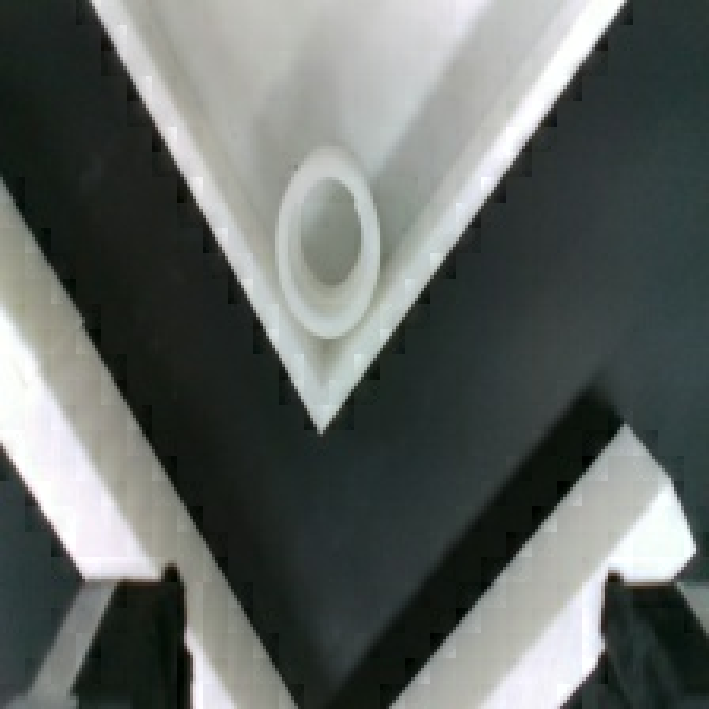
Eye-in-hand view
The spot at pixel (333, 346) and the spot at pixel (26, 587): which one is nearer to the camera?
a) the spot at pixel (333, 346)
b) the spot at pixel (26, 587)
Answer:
a) the spot at pixel (333, 346)
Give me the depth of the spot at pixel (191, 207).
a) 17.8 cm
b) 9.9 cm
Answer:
a) 17.8 cm
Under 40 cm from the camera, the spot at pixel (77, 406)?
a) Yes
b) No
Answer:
a) Yes
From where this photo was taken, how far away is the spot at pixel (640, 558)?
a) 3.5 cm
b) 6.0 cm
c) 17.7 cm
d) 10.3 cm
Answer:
c) 17.7 cm
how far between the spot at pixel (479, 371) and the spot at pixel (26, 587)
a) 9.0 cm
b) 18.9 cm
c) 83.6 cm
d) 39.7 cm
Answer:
b) 18.9 cm
